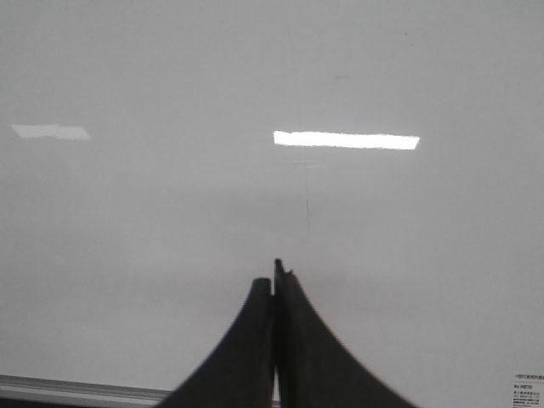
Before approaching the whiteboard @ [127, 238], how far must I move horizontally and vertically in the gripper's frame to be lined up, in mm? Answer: Left 114 millimeters, down 76 millimeters
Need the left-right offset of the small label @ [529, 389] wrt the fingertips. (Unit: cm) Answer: Right 18.7 centimeters
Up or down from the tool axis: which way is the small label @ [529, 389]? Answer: Down
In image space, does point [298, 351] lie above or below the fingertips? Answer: Below
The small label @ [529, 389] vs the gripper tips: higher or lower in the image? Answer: Lower
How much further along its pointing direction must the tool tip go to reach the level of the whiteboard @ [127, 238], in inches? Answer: 7.7 inches
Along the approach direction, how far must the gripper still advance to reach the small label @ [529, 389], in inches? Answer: 5.6 inches
